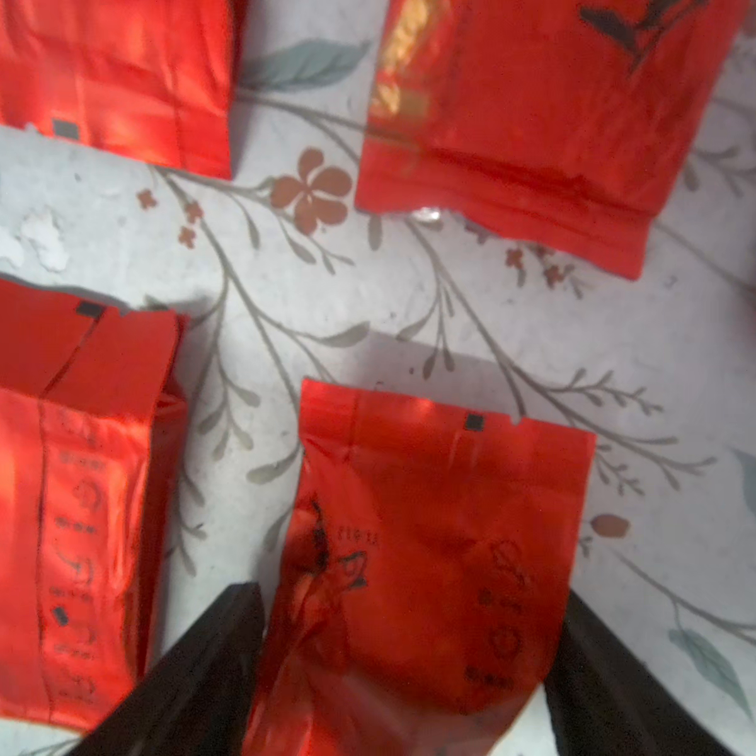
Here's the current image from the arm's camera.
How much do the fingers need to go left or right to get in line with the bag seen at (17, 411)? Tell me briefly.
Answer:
Looks like 71 millimetres to the left.
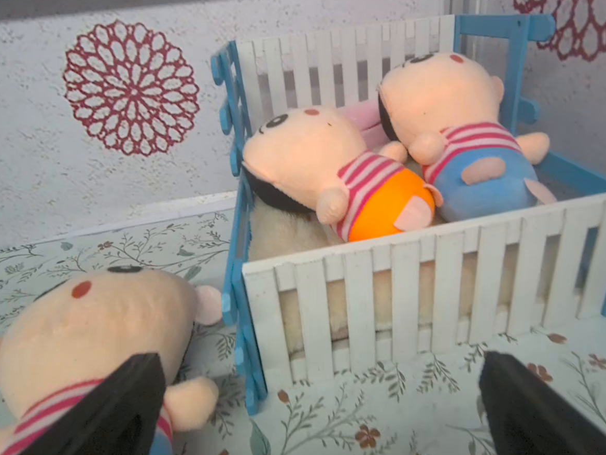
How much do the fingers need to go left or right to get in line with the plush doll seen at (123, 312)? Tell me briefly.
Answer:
Looks like 125 millimetres to the left.
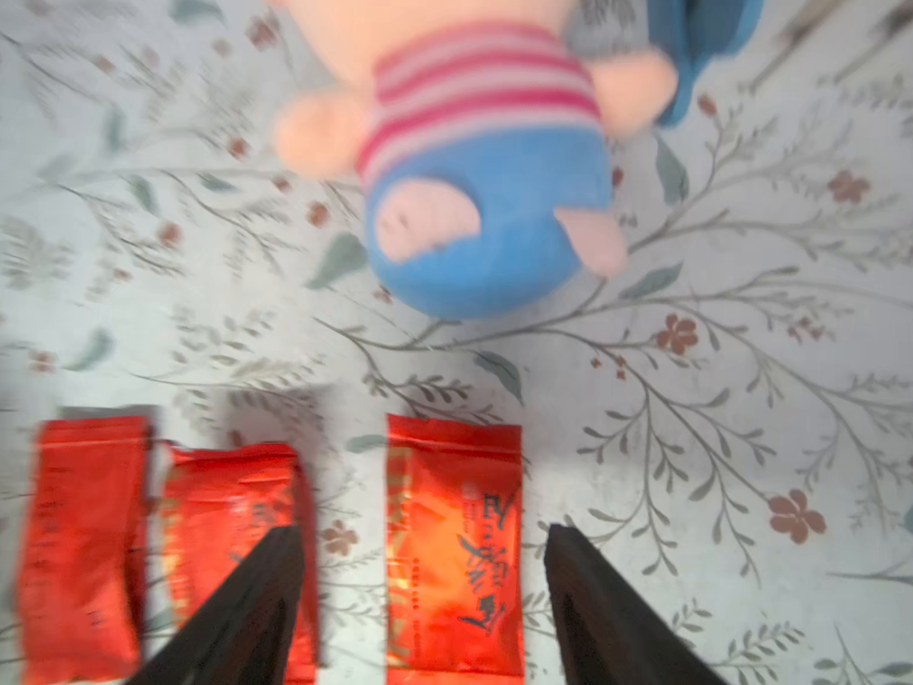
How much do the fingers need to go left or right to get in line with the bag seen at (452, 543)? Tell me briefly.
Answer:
Looks like 11 millimetres to the right.
